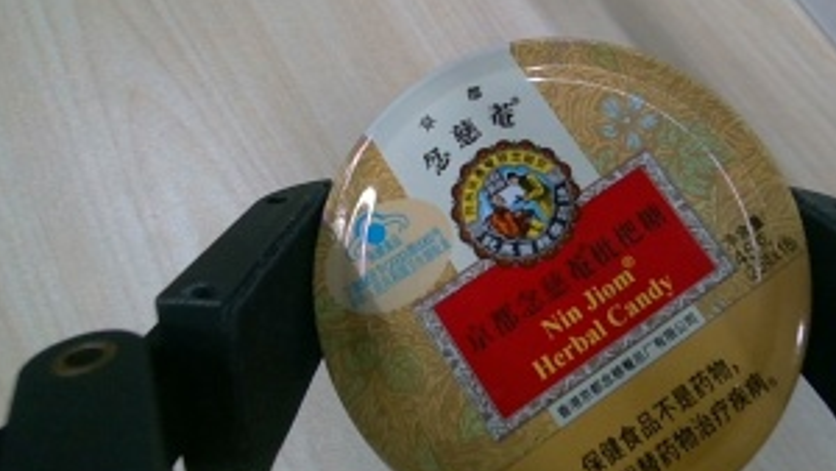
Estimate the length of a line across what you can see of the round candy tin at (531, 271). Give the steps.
True size ≈ 5.8 cm
Endpoints: (319, 271), (806, 271)
Size in the image = 806 − 319 = 487 px
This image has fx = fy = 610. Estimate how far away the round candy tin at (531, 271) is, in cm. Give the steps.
Depth = focal length × true size ÷ size in the image = 610 × 5.8 ÷ 487 = 7.3 cm
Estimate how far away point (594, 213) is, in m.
0.073
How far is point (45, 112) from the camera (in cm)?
15.7
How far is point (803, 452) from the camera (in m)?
0.136
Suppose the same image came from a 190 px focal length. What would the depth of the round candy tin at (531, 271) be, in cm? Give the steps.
Depth = focal length × true size ÷ size in the image = 190 × 5.8 ÷ 487 = 2.3 cm
